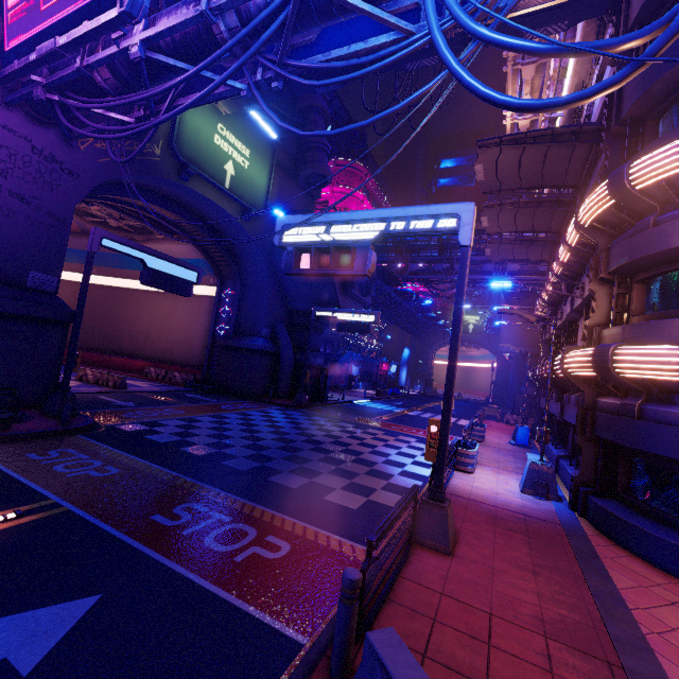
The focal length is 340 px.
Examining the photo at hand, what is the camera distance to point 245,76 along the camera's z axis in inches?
379

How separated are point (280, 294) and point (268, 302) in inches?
63.9

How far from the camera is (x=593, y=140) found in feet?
38.5

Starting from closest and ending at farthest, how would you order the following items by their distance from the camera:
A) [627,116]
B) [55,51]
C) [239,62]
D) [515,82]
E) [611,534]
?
[239,62]
[611,534]
[55,51]
[627,116]
[515,82]

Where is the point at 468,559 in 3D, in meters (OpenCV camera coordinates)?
(2.45, 4.19, 6.46)

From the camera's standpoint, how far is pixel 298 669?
12.1 ft

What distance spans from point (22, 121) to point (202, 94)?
964 cm

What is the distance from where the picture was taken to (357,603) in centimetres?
372

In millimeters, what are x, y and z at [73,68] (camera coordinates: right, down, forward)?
(-7791, -7947, 9953)

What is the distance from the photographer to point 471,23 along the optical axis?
20.1ft

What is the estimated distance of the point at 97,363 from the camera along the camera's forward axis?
3086 cm

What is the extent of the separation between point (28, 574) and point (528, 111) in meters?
10.2

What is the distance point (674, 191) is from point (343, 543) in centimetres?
1101

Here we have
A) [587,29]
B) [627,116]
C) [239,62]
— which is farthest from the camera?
[587,29]

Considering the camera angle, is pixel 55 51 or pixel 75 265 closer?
pixel 55 51

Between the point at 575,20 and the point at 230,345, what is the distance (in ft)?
80.4

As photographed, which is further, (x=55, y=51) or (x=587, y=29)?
(x=587, y=29)

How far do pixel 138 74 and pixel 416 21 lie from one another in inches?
313

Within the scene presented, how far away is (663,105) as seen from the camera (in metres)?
9.18

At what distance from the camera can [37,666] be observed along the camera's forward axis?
352 centimetres

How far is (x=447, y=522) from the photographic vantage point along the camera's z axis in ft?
21.9

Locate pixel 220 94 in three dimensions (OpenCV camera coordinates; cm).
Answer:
(-355, -728, 1011)

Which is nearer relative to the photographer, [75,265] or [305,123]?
[305,123]
